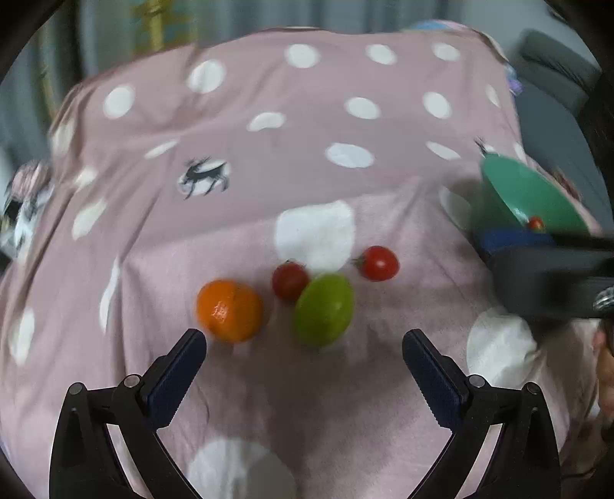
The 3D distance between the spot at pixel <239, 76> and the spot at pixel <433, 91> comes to 426 mm.
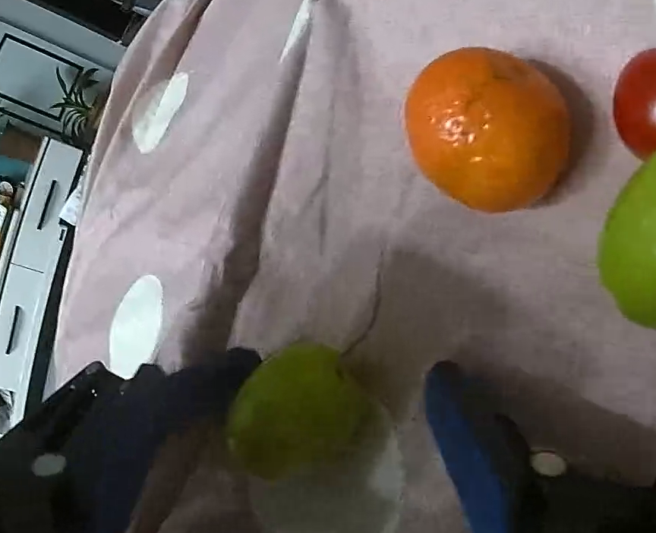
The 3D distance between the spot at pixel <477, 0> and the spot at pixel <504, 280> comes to 85 mm.
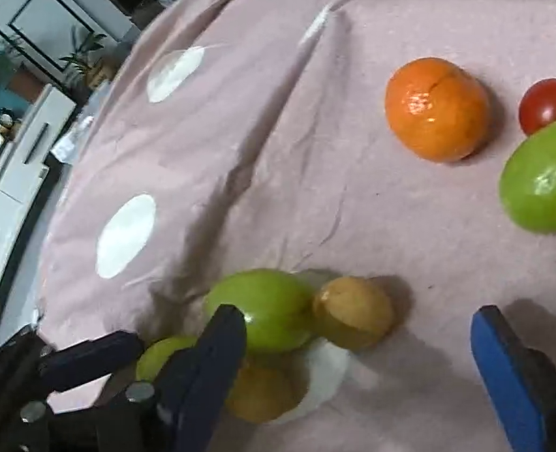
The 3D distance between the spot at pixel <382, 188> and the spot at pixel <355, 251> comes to 30 mm.
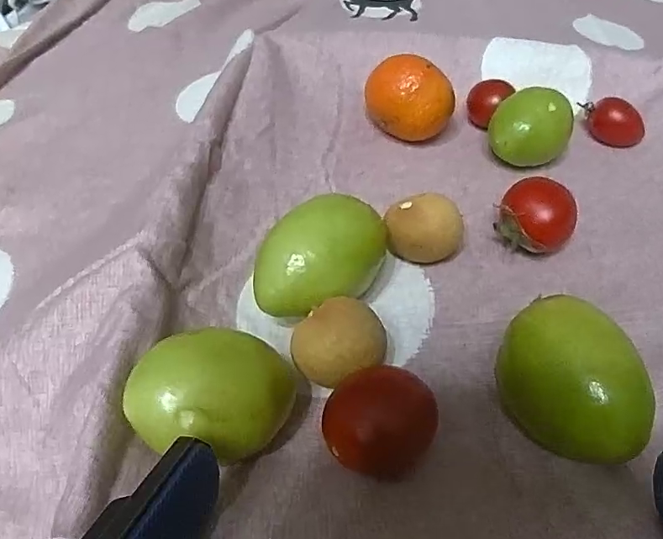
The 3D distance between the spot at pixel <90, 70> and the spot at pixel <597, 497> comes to 368 mm.
